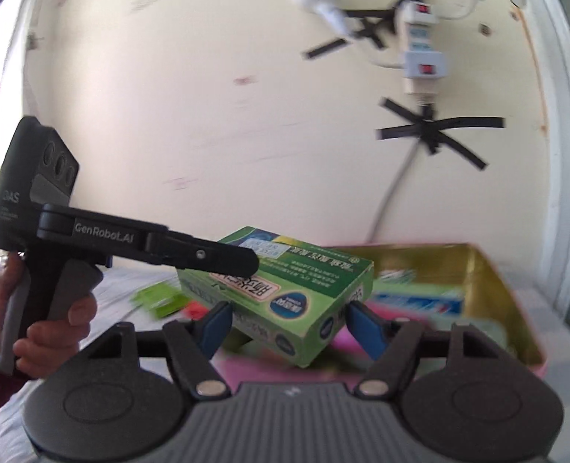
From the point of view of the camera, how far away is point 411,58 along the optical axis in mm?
303

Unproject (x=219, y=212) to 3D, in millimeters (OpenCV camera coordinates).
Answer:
(-136, -41, 565)

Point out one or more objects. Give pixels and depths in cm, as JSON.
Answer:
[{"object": "blue-and-white carton", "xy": [419, 302], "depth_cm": 30.7}, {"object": "power strip", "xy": [422, 62], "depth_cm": 30.1}]

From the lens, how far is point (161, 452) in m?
0.033

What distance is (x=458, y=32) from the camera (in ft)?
0.998

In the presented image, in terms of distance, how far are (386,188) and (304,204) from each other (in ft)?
0.488

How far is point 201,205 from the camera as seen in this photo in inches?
22.65

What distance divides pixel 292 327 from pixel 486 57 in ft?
1.683

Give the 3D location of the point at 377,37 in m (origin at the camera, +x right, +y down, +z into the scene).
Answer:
(0.150, -0.326, 0.358)

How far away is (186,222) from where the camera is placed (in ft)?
1.981

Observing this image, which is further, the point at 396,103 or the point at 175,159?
the point at 175,159

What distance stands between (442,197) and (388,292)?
0.673ft

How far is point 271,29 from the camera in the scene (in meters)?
0.409

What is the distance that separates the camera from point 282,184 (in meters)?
0.501

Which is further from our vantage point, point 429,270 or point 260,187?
point 260,187

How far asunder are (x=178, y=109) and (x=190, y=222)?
25.4 cm

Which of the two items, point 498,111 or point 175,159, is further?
point 175,159

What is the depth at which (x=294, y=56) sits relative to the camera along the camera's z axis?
0.416 metres
